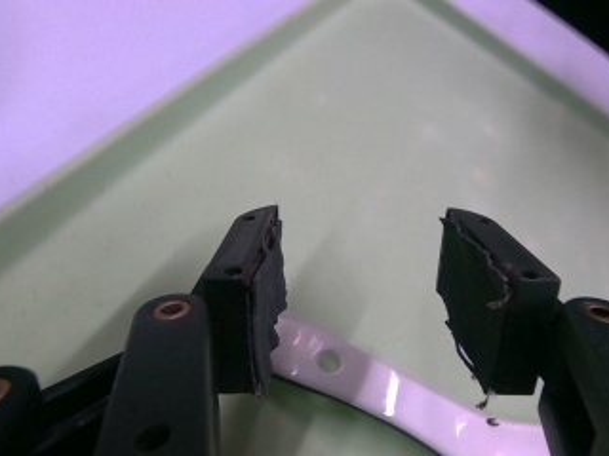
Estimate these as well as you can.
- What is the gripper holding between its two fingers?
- Nothing; the fingers are open
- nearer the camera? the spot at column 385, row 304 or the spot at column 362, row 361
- The spot at column 362, row 361 sits closer.
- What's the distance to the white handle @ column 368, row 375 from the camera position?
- The white handle @ column 368, row 375 sits about 11.0 centimeters away.
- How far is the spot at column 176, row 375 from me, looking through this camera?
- It's roughly 5.6 centimeters from the lens.
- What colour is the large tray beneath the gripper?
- Pale green
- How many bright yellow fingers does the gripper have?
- None are yellow; its two fingers are black
